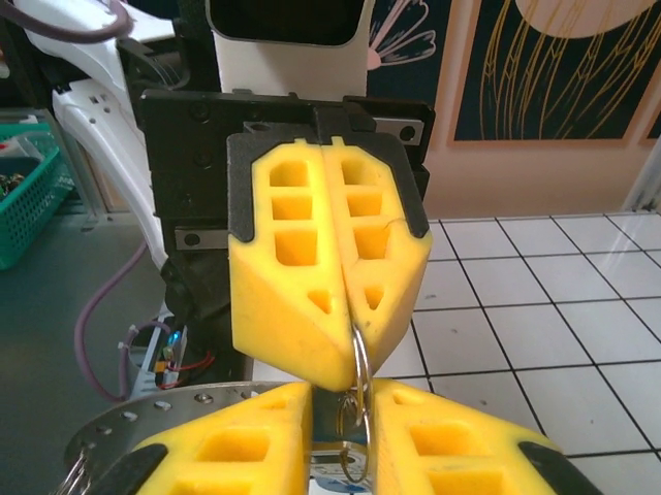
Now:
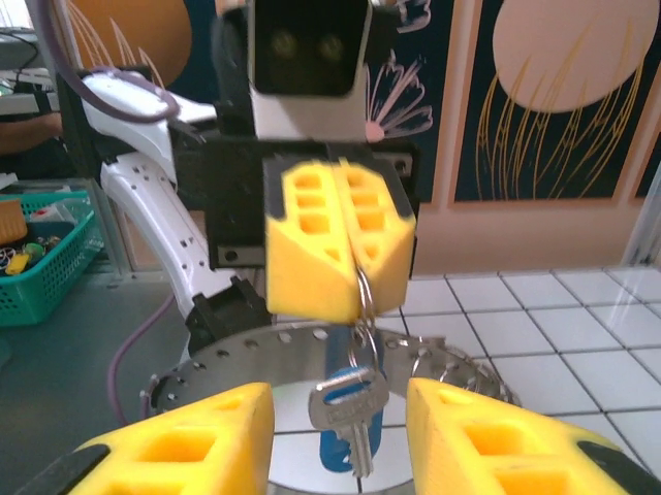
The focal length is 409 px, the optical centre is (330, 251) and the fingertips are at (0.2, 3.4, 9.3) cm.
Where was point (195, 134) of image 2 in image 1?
[150, 58]
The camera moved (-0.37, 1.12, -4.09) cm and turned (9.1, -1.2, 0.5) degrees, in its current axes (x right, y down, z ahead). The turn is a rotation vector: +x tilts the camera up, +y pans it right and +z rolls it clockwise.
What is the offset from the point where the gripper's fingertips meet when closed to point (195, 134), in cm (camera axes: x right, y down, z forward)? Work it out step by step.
In image 1: (150, 58)
Lens distortion: small
With the camera's turn undone = (150, 58) rotated by (-9.1, 1.2, -0.5) degrees = (169, 135)
Shift in x = 169 - 195 = -26 px
Pixels from centre = 169 - 330 = -161 px
Depth = (focal length * move right - pixels from centre * move ahead) / shift = (409 * (-0.37) - (-161) * (-4.09)) / (-26) = (-151.33 - 658.49) / (-26) = -809.82 / (-26) = 31.1 cm
Right of the camera = (x - centre x) * depth / focal length = (195 - 330) * 31.1 / 409 = -10.3 cm
Down from the camera = (y - centre y) * depth / focal length = (134 - 251) * 31.1 / 409 = -8.9 cm
Offset = (right, down, depth) - fingertips = (-10.3, -8.9, 31.1) - (0.2, 3.4, 9.3) = (-10.5, -12.3, 21.8) cm
Would closing now pinch that exact spot? no
